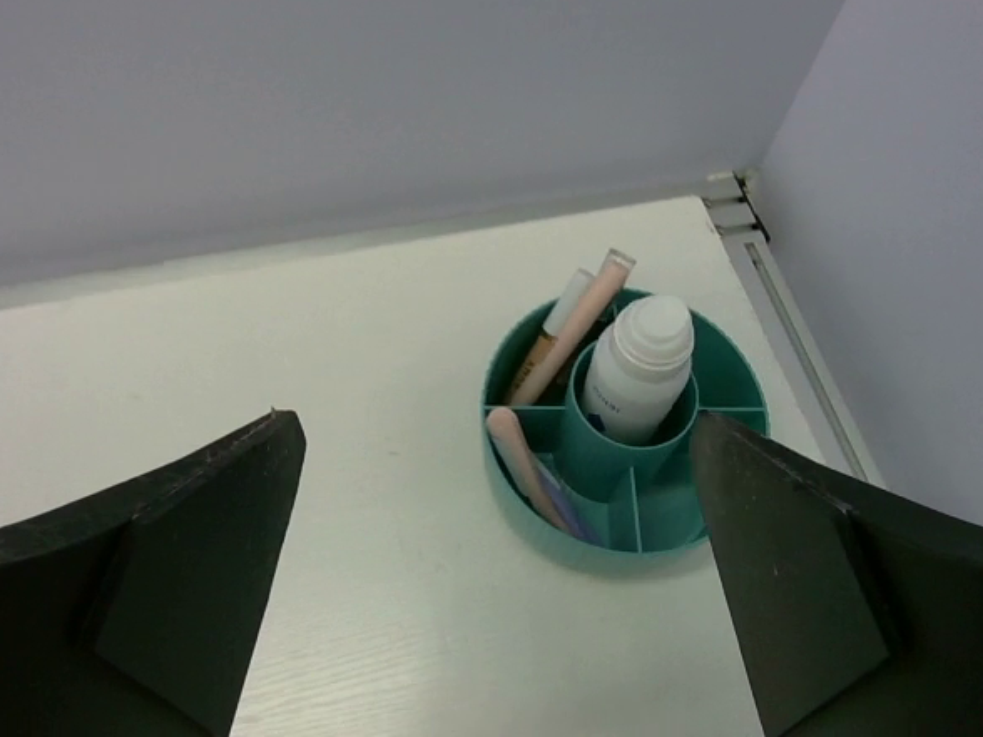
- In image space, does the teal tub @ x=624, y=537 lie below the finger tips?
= yes
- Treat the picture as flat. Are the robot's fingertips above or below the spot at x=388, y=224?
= below
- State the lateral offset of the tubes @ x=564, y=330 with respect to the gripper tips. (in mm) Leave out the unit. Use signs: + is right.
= 38
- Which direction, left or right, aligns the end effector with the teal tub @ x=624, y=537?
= right
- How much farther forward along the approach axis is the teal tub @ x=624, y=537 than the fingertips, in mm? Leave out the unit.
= 60
